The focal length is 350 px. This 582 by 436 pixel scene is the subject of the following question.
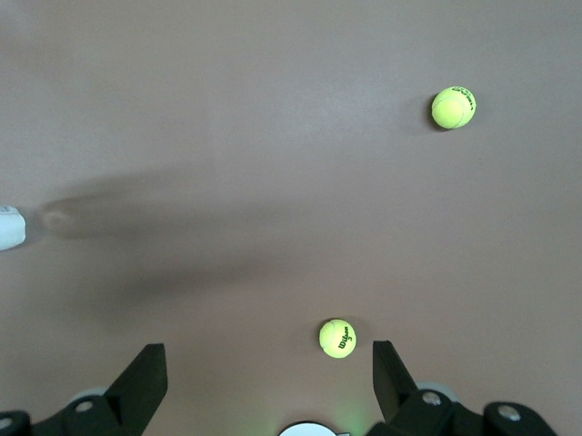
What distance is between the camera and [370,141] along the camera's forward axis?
0.622 metres

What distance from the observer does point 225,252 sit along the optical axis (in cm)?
66.0

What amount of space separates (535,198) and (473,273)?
178 mm

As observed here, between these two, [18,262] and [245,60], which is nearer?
[245,60]

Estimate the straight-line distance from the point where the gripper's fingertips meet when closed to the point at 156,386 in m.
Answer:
0.050

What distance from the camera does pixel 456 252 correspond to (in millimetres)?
664

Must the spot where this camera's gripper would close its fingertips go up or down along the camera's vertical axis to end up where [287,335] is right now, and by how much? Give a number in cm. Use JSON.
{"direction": "down", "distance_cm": 17.0}

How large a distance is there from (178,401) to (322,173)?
55.3cm

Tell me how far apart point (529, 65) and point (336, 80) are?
333 mm

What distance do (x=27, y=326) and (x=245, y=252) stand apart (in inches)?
18.06

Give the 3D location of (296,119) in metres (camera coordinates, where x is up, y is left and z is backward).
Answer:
(0.174, -0.005, -0.613)

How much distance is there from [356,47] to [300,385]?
65.1 centimetres

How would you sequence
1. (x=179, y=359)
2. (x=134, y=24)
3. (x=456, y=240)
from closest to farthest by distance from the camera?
(x=134, y=24), (x=456, y=240), (x=179, y=359)

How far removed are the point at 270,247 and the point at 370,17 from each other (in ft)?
1.416

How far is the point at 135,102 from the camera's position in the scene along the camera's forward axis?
0.605 meters

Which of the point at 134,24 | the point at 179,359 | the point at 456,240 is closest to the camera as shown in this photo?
the point at 134,24

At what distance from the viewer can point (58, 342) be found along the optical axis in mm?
694

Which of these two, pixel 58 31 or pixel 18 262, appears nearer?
pixel 58 31

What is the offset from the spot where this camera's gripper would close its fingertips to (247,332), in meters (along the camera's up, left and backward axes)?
(-0.164, 0.079, -0.529)

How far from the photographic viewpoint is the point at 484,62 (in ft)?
1.956

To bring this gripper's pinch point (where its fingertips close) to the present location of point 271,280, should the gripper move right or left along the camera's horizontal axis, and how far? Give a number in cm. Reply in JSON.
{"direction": "left", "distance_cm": 3.1}

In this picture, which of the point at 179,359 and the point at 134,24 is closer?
the point at 134,24

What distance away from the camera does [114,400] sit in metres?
0.114

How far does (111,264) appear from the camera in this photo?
0.663 meters

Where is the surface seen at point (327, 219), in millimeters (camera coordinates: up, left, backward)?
(0, -64, -649)

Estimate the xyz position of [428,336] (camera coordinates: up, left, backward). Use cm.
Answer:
(-23.4, -27.0, -69.9)

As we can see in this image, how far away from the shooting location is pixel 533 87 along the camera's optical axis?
1.984 feet
